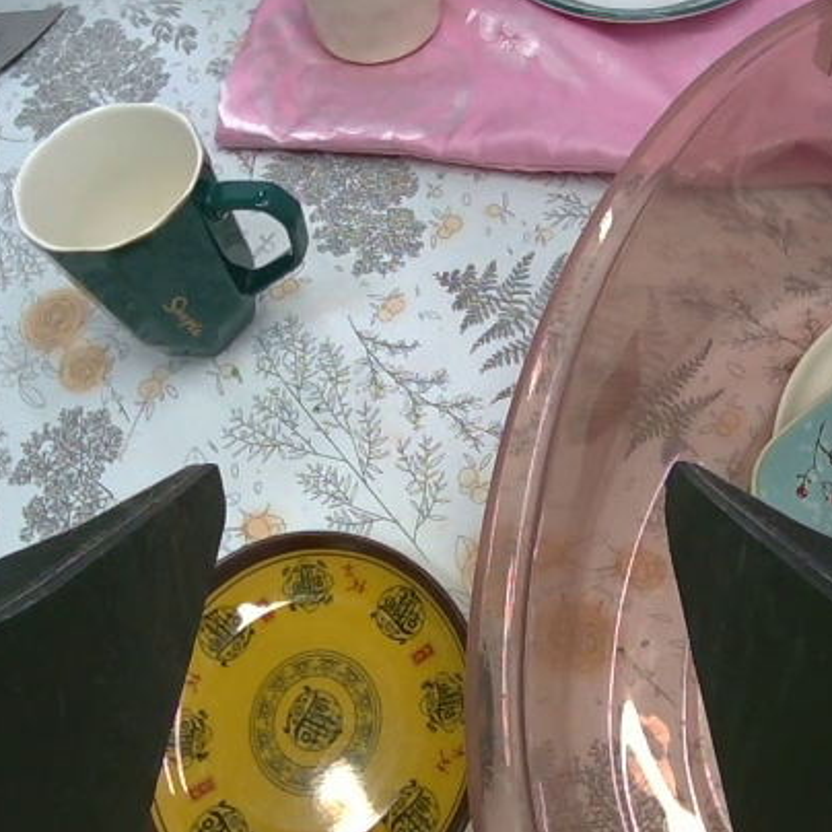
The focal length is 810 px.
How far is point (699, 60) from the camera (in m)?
0.479
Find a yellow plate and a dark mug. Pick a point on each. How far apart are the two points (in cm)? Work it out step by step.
Yellow plate: at (318, 742), depth ≈ 32.2 cm
Dark mug: at (122, 196), depth ≈ 34.7 cm
Gap in the image plane ≈ 24.1 cm
Depth gap = 34.7 - 32.2 = 2.5 cm
Total distance = √(gap in the image plane² + depth gap²) = √(24.1² + 2.5²) = 24.2 cm
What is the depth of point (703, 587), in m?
0.127
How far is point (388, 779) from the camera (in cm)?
31.2
